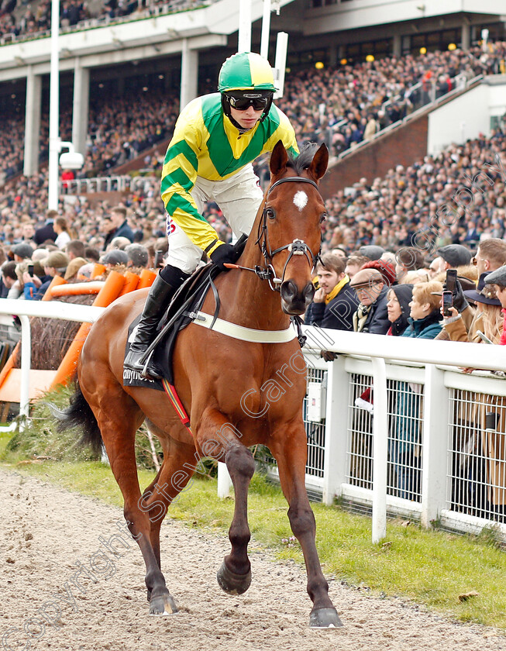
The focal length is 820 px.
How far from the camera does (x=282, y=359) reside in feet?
11.1

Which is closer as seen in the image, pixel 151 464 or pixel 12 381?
pixel 151 464

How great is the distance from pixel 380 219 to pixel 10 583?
13482 millimetres

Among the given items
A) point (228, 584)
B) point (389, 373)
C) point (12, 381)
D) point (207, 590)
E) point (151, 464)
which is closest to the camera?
point (228, 584)

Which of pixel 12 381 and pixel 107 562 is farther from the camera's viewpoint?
pixel 12 381

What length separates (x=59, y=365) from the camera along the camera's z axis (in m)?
7.52

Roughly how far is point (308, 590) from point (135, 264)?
15.4 feet

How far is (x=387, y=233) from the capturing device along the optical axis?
15.6 meters

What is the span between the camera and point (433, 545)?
4.12 m

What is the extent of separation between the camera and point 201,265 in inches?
155

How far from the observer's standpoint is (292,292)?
2.91m

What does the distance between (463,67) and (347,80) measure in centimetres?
461

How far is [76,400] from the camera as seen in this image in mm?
4844

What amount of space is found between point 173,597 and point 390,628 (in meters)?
1.03

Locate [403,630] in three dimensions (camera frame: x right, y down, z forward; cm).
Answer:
(59, 120, 324)

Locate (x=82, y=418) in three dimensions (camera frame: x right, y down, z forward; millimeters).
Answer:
(-1004, 545, 4855)

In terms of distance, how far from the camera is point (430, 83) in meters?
22.5

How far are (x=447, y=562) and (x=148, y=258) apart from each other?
4.47 meters

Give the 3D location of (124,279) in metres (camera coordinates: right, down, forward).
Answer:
(-1.03, -0.37, 6.63)

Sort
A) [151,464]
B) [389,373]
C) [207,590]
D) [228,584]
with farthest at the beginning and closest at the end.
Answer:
[151,464] > [389,373] > [207,590] > [228,584]

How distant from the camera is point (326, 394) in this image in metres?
5.23

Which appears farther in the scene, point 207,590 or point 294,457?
point 207,590

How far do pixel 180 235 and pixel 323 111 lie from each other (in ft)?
71.8
